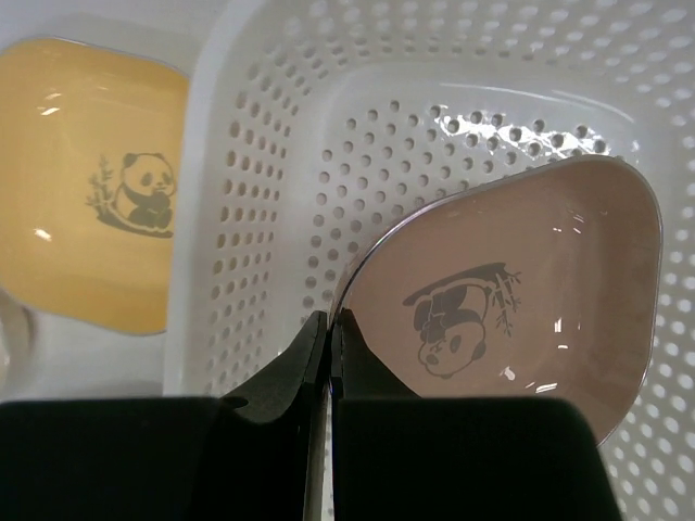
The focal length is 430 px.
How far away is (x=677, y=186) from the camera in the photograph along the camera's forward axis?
21.4 cm

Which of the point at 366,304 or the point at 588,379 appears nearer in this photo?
the point at 366,304

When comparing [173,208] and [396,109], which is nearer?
[396,109]

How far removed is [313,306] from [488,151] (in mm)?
127

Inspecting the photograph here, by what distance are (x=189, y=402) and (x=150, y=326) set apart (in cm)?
22.2

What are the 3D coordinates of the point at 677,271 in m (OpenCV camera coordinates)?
(0.170, 0.004, 0.220)

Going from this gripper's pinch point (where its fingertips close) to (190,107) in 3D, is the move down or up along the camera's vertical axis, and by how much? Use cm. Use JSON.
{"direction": "up", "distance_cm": 7.5}

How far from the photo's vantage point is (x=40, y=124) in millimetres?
239

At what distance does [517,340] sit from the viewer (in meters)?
0.212

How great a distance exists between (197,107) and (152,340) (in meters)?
0.172

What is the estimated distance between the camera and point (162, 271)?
25.6 cm

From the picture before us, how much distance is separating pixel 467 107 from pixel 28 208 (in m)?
0.255

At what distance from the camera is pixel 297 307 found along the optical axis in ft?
0.794

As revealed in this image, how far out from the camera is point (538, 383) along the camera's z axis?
0.220m

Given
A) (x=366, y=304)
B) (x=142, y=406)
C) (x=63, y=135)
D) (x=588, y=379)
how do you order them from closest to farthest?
(x=142, y=406)
(x=366, y=304)
(x=588, y=379)
(x=63, y=135)

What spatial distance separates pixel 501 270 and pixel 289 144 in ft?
0.379

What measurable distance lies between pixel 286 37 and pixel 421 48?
76 millimetres

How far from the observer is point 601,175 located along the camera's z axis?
0.606ft

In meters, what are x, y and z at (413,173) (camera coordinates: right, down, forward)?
(0.034, -0.048, 0.229)

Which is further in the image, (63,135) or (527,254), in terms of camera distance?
(63,135)

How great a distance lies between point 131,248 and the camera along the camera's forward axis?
0.844ft

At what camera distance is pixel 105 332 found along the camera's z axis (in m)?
0.272

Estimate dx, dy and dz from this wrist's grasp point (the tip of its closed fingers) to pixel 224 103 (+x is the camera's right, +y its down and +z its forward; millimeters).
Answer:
(-40, -77, 6)

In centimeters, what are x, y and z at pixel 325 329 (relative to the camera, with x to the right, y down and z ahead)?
(-0.7, 1.8, 12.1)

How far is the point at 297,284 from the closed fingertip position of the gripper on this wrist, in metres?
0.092

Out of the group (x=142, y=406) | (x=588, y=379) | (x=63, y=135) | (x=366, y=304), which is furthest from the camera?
(x=63, y=135)

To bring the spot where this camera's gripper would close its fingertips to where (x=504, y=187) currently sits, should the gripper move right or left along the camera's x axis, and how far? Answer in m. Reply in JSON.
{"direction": "right", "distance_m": 0.073}
